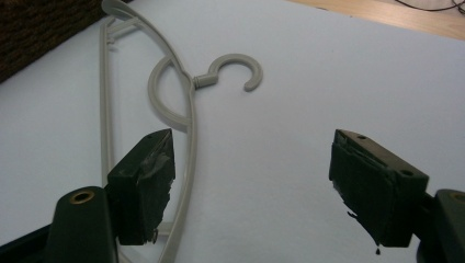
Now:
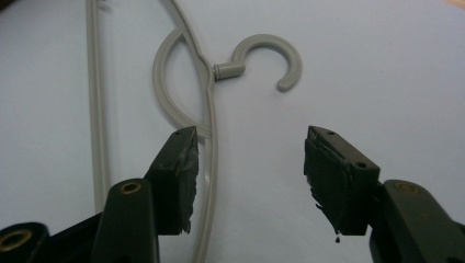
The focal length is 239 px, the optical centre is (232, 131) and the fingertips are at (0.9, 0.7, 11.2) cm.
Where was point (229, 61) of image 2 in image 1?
[206, 74]
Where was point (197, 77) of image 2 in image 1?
[182, 87]
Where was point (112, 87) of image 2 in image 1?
[117, 101]
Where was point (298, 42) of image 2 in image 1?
[258, 56]
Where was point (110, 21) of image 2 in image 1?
[117, 58]
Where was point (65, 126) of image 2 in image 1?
[79, 131]
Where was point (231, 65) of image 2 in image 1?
[207, 75]
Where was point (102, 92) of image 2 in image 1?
[110, 105]
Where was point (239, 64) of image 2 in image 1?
[213, 74]
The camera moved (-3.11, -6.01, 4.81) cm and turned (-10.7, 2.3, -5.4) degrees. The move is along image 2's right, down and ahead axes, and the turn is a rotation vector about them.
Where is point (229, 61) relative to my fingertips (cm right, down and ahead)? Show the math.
In image 1: (206, 74)
Lens distortion: small
With the camera's turn undone = (206, 74) rotated by (10.7, -2.3, 5.4) degrees = (202, 21)
Parallax in y = 21 - 61 = -40 px
Pixels from centre = 21 - 131 = -110 px
Depth = (focal length * move down - pixels from centre * move ahead) / parallax = (239 * (-6.01) - (-110) * 4.81) / (-40) = (-1436.39 - (-529.1)) / (-40) = -907.29 / (-40) = 22.7 cm
Right of the camera = (x - centre x) * depth / focal length = (229 - 232) * 22.7 / 239 = -0.3 cm
Down from the camera = (y - centre y) * depth / focal length = (61 - 131) * 22.7 / 239 = -6.6 cm
Offset = (right, down, depth) - fingertips = (-0.3, -6.6, 22.7) - (0.9, 0.7, 11.2) = (-1.2, -7.3, 11.5) cm
Would the fingertips close on that exact spot? no
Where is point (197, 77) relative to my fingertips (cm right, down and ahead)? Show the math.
In image 1: (182, 87)
Lens distortion: small
With the camera's turn undone = (182, 87) rotated by (10.7, -2.3, 5.4) degrees = (176, 33)
Parallax in y = 33 - 77 = -44 px
Pixels from centre = 33 - 131 = -98 px
Depth = (focal length * move down - pixels from centre * move ahead) / parallax = (239 * (-6.01) - (-98) * 4.81) / (-44) = (-1436.39 - (-471.38)) / (-44) = -965.01 / (-44) = 21.9 cm
Right of the camera = (x - centre x) * depth / focal length = (197 - 232) * 21.9 / 239 = -3.2 cm
Down from the camera = (y - centre y) * depth / focal length = (77 - 131) * 21.9 / 239 = -4.9 cm
Offset = (right, down, depth) - fingertips = (-3.2, -4.9, 21.9) - (0.9, 0.7, 11.2) = (-4.1, -5.6, 10.7) cm
Would the fingertips close on that exact spot? no
